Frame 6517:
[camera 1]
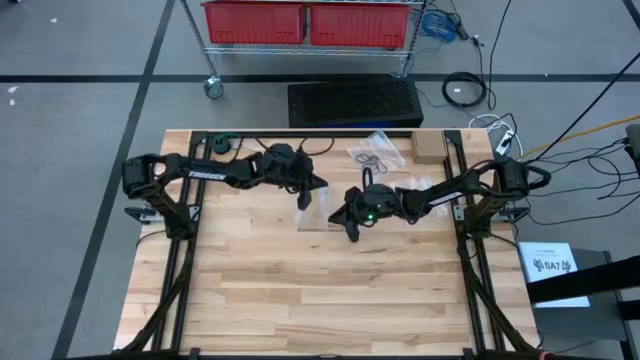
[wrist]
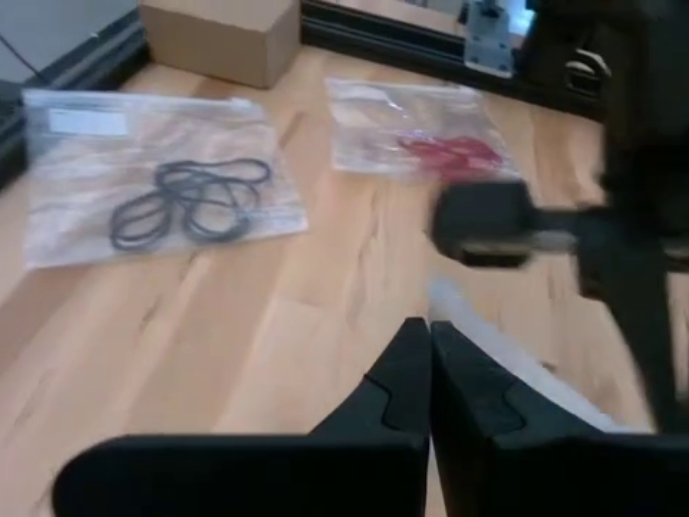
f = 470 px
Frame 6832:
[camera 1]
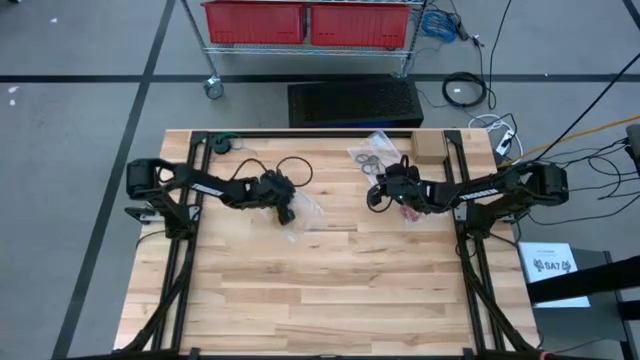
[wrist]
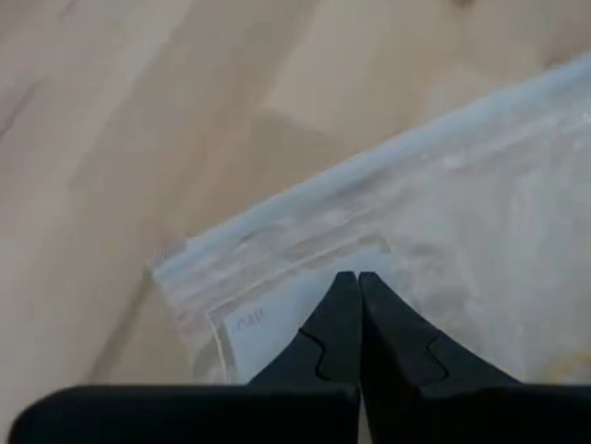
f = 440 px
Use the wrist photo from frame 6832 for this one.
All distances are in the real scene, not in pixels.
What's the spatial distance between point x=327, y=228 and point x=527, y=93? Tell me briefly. Between point x=327, y=228 and point x=527, y=93, the distance is 6 centimetres.
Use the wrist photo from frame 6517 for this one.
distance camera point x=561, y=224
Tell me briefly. The camera is separated from point x=561, y=224 by 18 centimetres.
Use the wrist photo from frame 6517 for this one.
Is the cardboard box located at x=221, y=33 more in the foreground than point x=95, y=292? No.
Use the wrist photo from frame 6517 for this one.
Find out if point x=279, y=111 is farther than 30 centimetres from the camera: Yes.
